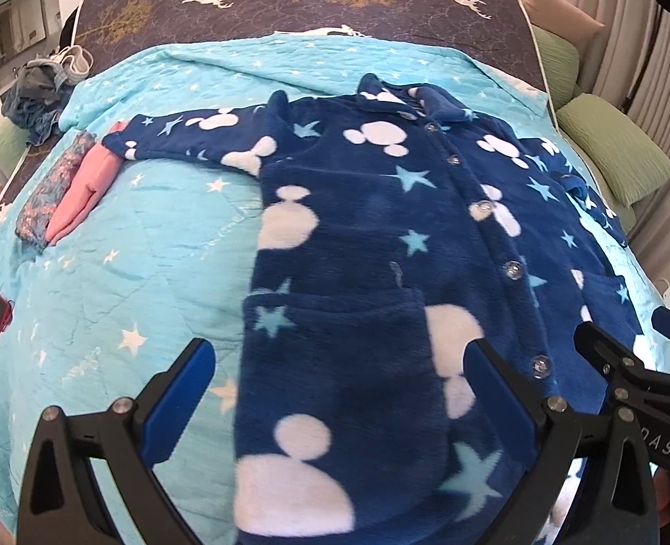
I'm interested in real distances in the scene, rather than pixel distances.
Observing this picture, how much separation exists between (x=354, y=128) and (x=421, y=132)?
9.2 centimetres

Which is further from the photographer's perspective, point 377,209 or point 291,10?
point 291,10

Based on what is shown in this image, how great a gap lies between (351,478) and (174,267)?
21.3cm

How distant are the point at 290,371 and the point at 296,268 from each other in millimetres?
81

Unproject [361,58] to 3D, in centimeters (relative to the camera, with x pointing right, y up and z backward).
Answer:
(7.1, 57.4, -64.6)

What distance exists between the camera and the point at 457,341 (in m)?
0.184

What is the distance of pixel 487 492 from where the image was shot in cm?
11.5

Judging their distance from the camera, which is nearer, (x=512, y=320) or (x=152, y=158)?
(x=512, y=320)

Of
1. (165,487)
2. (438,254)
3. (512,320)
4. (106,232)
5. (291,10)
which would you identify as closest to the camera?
(165,487)

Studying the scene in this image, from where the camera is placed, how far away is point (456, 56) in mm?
680

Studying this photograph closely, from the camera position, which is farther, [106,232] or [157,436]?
[106,232]

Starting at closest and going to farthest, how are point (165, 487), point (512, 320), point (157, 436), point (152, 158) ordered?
point (157, 436) < point (165, 487) < point (512, 320) < point (152, 158)

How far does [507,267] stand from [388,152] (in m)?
0.191

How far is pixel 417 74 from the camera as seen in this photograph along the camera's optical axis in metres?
0.662

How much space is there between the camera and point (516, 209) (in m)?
0.279

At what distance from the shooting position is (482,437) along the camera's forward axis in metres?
0.143

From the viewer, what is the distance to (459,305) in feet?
0.663

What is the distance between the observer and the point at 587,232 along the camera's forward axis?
28.6cm

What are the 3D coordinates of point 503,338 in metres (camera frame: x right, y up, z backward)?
(0.120, -0.049, -0.185)

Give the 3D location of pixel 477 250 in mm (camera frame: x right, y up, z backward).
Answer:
(123, 19, -235)

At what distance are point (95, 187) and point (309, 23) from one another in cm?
79.4

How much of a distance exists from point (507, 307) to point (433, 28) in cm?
98.9

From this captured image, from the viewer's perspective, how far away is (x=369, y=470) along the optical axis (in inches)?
4.77
